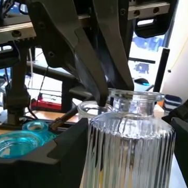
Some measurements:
(1) Quick one: depth of the spot at (135,135), in centimeters?
Solution: about 8 centimeters
(2) What distance separates the spot at (147,52) from the spot at (132,151), in centimeters?
Solution: about 300 centimeters
(3) Find the distance between the spot at (185,173) and the camera. [centimeters]
Solution: about 8 centimeters
(4) Distance of the spot at (157,150) from the lens, in centimeters?
Solution: about 8 centimeters
(5) Out of the spot at (149,44) and the spot at (132,151), which one is the farther away?
Solution: the spot at (149,44)
(6) Let me check the distance from the spot at (157,150) to the spot at (185,173). [centimeters]
Solution: about 2 centimeters
(7) Which one is farther, camera-wise: the spot at (147,52) or the spot at (35,104)?
Solution: the spot at (147,52)
